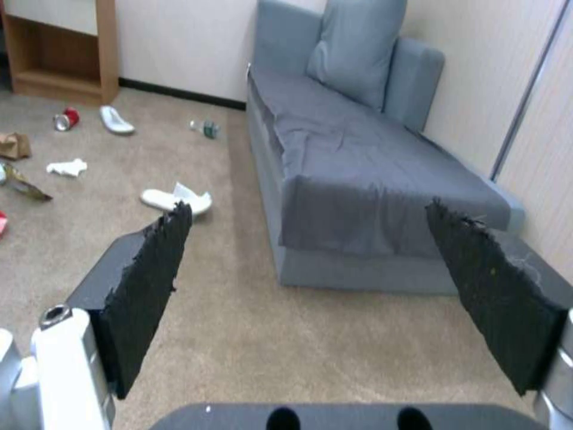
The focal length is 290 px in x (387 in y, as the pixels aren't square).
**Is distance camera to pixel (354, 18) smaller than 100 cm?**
no

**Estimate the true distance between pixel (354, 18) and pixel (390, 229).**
Looks like 106.8 cm.

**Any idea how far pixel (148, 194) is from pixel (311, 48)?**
approx 127.0 cm

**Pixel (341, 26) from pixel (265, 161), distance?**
Estimated: 88.9 cm.

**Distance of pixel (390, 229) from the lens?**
Looks like 79.0 cm.

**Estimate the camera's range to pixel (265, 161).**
Depth: 107.5 cm.

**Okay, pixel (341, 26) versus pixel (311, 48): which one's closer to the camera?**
Closer: pixel (341, 26)

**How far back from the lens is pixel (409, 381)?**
It's 71.5 cm away.

